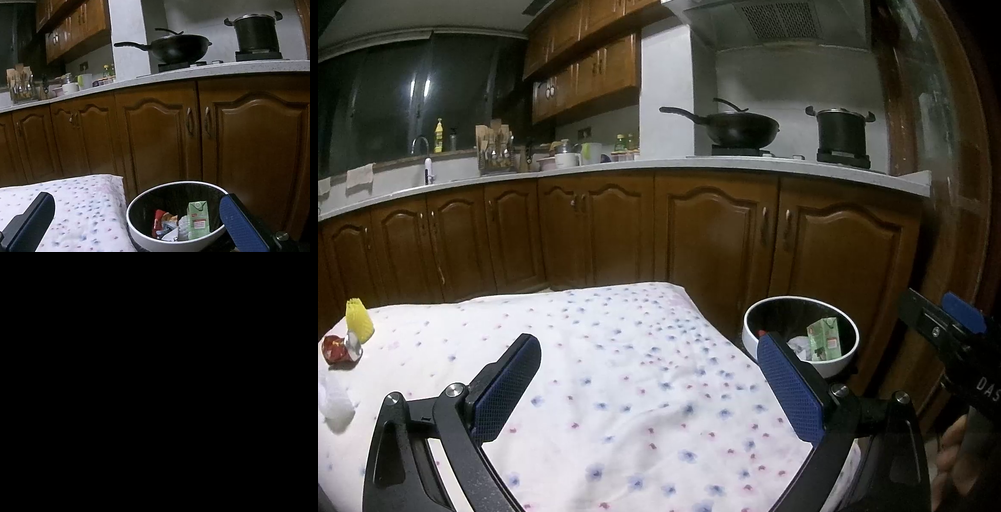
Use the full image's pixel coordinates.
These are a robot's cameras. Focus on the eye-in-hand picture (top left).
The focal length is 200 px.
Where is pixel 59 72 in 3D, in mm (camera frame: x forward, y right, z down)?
(2227, -1180, -697)

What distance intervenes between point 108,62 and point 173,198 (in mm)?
1609

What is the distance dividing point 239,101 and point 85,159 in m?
1.08

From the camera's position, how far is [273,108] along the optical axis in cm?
53.7

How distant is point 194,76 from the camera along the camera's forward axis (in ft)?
2.18

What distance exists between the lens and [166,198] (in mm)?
434

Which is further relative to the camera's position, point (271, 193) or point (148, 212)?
point (271, 193)

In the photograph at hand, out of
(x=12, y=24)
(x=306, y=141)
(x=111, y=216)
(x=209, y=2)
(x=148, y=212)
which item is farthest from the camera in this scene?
(x=12, y=24)

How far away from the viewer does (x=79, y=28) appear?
4.995ft

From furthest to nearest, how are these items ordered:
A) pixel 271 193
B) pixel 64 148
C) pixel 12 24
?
1. pixel 12 24
2. pixel 64 148
3. pixel 271 193

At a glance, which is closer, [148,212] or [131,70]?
[148,212]

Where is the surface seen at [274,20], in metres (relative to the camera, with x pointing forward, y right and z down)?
(0.686, 0.553, -0.479)

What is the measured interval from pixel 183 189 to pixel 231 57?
37.76 inches

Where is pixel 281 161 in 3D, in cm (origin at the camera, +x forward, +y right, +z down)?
(54.3, 41.5, 10.8)

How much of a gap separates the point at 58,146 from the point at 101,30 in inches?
40.95

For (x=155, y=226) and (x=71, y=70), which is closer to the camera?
(x=155, y=226)

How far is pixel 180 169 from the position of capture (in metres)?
0.81

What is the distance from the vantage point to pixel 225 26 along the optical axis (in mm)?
1070

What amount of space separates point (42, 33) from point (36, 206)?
2.55 m

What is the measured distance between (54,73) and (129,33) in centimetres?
141.7

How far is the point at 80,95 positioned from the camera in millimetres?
1161

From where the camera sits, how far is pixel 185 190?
435 mm

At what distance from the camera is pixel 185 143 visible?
0.77 m
